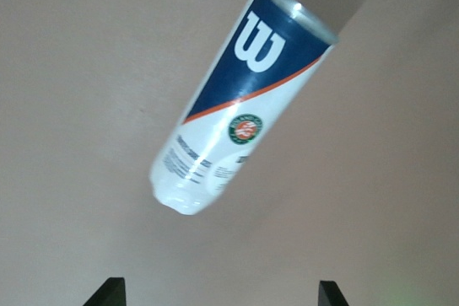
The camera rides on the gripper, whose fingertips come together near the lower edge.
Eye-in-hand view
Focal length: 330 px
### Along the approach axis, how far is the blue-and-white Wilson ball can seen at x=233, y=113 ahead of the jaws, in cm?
10.1 centimeters.

